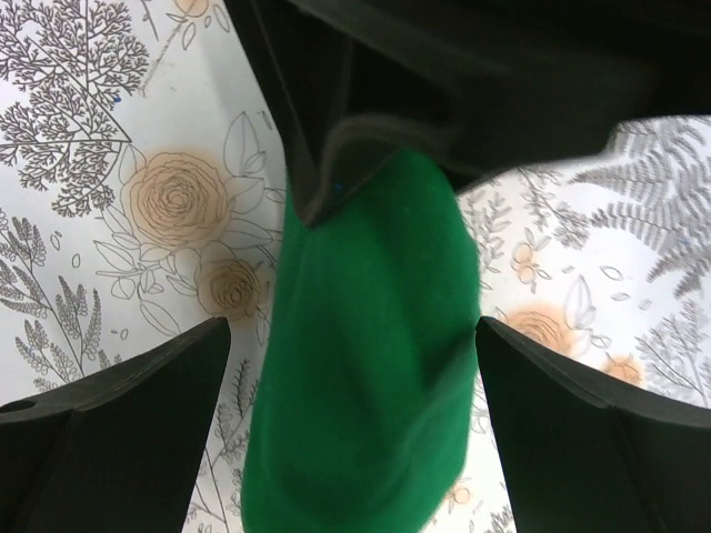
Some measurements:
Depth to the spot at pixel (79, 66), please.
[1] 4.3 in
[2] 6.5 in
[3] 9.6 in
2
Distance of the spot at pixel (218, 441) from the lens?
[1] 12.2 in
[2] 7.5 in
2
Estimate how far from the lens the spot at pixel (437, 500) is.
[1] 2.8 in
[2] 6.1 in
2
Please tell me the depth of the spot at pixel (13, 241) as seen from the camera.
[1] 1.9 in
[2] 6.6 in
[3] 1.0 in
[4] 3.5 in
2
